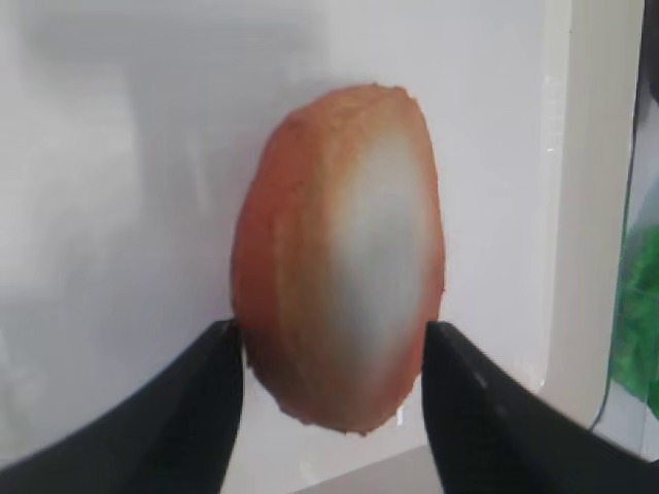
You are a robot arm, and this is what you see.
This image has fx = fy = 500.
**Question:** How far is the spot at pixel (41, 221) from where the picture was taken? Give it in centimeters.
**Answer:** 13.8 centimeters

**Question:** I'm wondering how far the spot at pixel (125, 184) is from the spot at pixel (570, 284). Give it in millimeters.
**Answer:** 181 millimeters

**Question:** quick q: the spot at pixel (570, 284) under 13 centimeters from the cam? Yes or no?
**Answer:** no

